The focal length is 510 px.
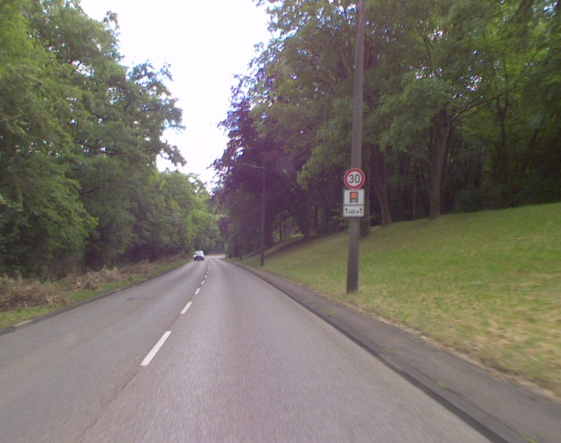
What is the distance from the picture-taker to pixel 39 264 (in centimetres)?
2011

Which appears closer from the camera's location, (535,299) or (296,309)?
(535,299)

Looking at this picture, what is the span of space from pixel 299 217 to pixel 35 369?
56070 millimetres

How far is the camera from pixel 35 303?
42.7ft

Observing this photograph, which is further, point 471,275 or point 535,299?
point 471,275

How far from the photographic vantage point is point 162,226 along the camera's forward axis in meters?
50.1

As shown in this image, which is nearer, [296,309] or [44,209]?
[296,309]

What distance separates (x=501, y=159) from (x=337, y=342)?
3396 cm

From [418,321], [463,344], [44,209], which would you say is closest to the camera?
[463,344]

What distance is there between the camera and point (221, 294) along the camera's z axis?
61.2ft

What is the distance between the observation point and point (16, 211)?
1509 cm

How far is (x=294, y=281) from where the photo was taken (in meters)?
24.8

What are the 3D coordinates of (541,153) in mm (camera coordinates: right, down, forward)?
(15773, -4027, 33746)

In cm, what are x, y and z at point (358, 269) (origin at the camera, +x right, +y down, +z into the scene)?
(306, 202, 2159)

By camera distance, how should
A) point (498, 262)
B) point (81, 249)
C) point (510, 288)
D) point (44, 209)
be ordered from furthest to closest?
point (81, 249) > point (44, 209) > point (498, 262) > point (510, 288)

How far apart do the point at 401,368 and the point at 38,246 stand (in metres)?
17.4

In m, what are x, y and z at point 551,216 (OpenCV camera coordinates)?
(9.07, -0.11, 18.59)

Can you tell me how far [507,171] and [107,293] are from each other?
127ft

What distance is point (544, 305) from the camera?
27.9 feet

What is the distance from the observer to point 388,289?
47.0 ft

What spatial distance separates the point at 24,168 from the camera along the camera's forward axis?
15.5 metres

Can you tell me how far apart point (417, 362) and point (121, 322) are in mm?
7140

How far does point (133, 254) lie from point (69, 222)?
31.1 metres
